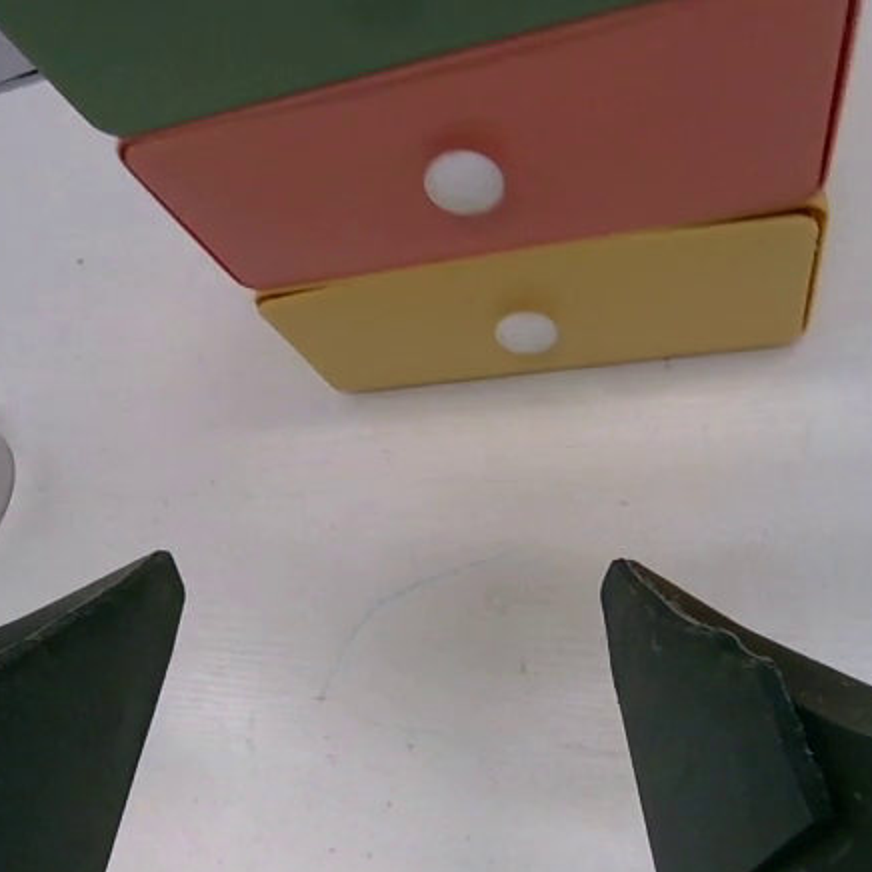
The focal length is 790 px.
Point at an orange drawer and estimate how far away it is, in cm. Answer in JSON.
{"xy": [687, 111], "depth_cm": 18.6}
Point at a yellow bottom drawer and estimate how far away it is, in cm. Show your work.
Position in the image: (625, 299)
Endpoints: (300, 352), (815, 271)
Apparent span = √((815 - 300)² + (352 - 271)²) = 521 px
Physical span ≈ 18.2 cm
Depth = focal length · physical span / apparent span = 790 · 18.2 / 521 = 27.6 cm
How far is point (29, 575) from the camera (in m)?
0.368
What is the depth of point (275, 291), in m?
0.274
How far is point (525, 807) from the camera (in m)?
0.254
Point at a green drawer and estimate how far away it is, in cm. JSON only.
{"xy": [153, 65], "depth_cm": 18.6}
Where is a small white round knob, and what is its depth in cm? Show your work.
Position in the image: (465, 181)
Endpoints: (425, 183), (503, 183)
Apparent span = 503 - 425 = 78 px
Physical span ≈ 2.1 cm
Depth = focal length · physical span / apparent span = 790 · 2.1 / 78 = 21.3 cm
